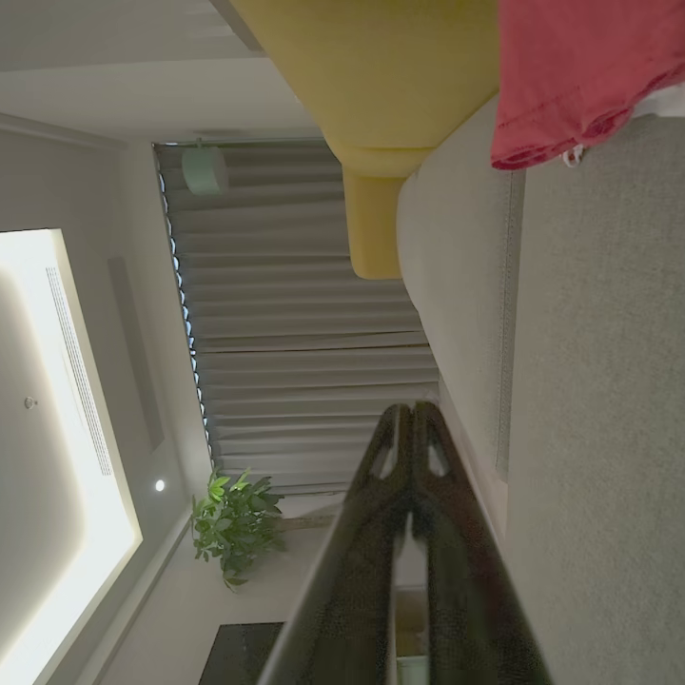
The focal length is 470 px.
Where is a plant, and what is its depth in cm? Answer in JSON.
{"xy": [235, 517], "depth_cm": 329.4}
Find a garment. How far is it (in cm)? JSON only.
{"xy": [607, 60], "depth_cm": 15.8}
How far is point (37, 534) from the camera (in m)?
2.67
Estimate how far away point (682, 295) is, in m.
0.17
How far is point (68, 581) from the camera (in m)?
2.90
